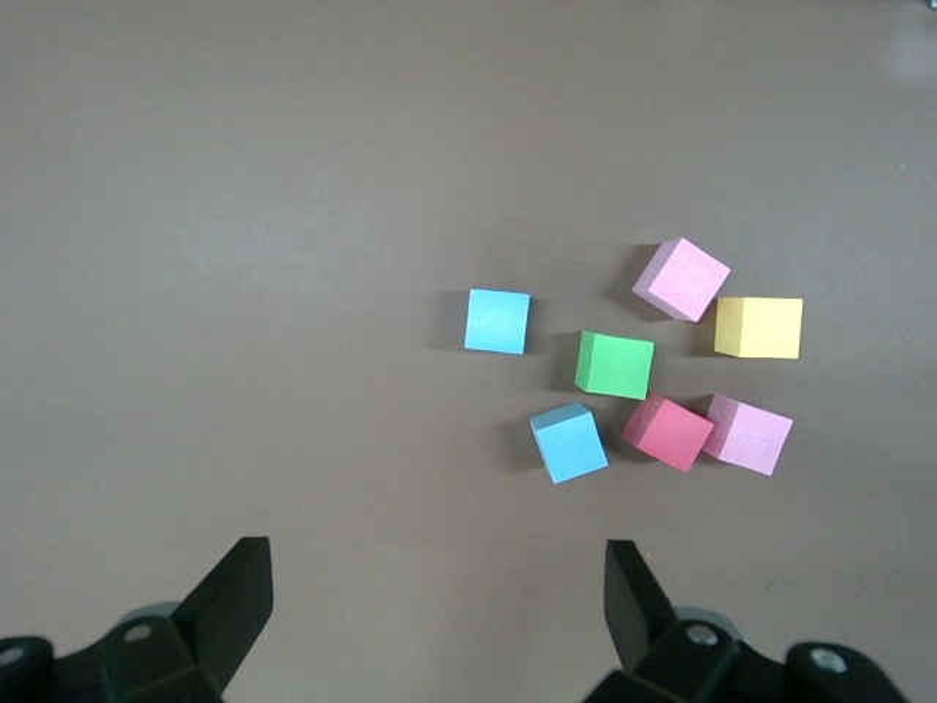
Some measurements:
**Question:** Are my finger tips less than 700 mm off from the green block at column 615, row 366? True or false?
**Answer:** true

